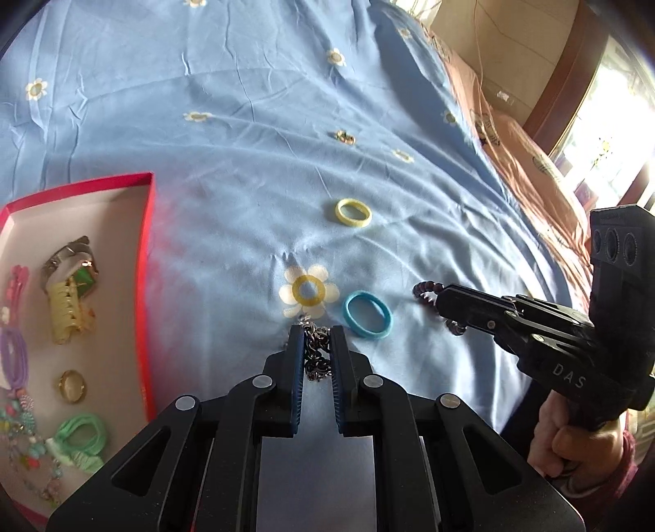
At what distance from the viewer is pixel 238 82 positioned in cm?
33.2

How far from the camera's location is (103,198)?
0.567 feet

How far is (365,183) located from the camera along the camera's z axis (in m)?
0.270

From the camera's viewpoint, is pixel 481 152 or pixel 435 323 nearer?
pixel 435 323

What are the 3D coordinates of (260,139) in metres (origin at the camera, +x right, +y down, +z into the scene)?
(-0.068, -0.160, 0.279)

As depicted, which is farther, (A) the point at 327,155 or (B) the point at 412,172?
(B) the point at 412,172

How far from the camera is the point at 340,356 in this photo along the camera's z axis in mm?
95

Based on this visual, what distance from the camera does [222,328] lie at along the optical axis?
151mm

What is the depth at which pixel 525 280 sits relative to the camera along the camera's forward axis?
0.267 m

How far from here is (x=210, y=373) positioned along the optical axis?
0.428 ft

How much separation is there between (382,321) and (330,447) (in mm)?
98

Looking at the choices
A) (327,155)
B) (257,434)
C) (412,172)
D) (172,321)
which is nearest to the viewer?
(257,434)

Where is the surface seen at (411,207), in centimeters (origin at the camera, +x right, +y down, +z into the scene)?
(11.4, -7.4, 27.9)

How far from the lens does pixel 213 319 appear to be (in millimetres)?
153

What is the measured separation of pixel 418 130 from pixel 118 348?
0.654 meters

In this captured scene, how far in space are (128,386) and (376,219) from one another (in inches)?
10.17

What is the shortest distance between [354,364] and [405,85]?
2.195 ft

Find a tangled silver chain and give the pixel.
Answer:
(317, 348)
